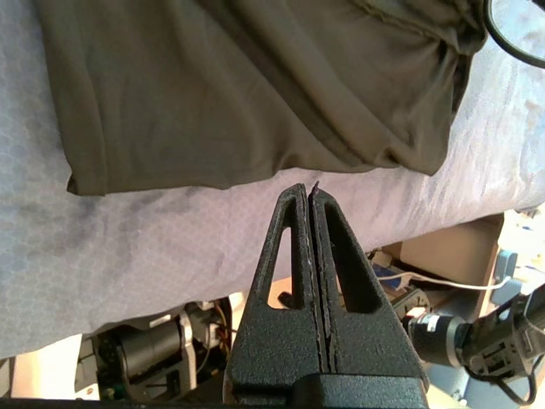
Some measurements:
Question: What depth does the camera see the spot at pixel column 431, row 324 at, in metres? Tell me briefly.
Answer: I'd estimate 0.611 m.

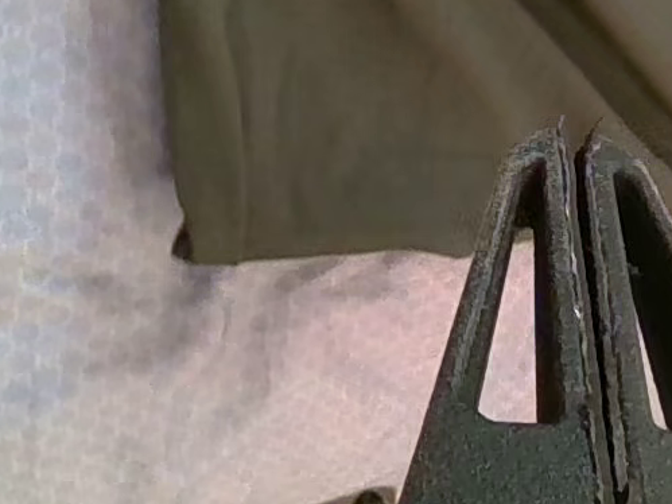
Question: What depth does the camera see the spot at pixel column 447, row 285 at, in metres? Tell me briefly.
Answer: I'd estimate 0.319 m.

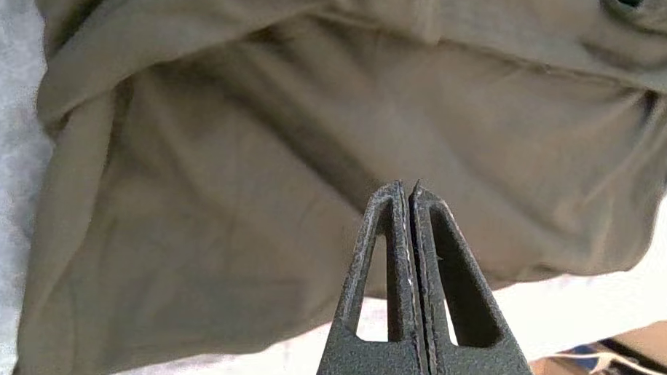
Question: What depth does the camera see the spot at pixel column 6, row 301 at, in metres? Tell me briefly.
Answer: I'd estimate 0.185 m.

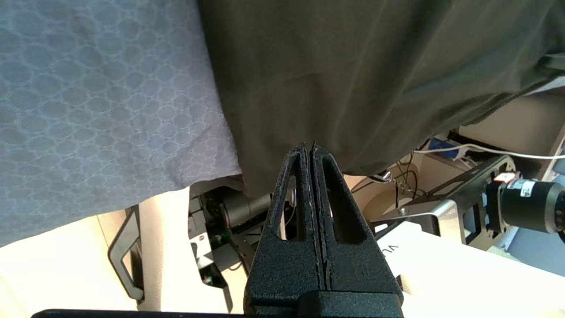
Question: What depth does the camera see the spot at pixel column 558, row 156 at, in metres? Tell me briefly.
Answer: I'd estimate 1.000 m.

